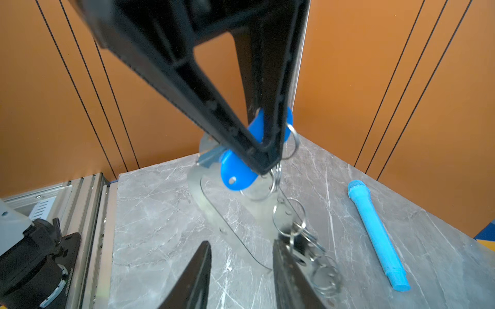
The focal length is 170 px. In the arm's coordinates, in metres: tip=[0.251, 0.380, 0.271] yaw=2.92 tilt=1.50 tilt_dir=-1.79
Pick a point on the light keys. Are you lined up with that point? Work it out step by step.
Light keys: at (237, 171)
Spot straight below the gripper: (239, 248)
Error right in the image ≈ -0.002 m
Error up in the image ≈ 0.008 m
Image right, in the arm's axes = (cos(yaw), sin(yaw)) = (cos(2.92), sin(2.92)) = (-0.976, 0.220)
Image up, in the arm's axes = (-sin(yaw), cos(yaw)) = (-0.220, -0.976)
Move = error right * image right + error up * image up = -0.002 * (-0.976, 0.220) + 0.008 * (-0.220, -0.976) = (0.000, -0.008) m
New position = tip + move = (0.251, 0.380) + (0.000, -0.008) = (0.251, 0.372) m
Length of the move = sqrt(0.000^2 + (-0.008)^2) = 0.008 m
Lined up (within 0.02 m)? 0.008 < 0.02, so yes
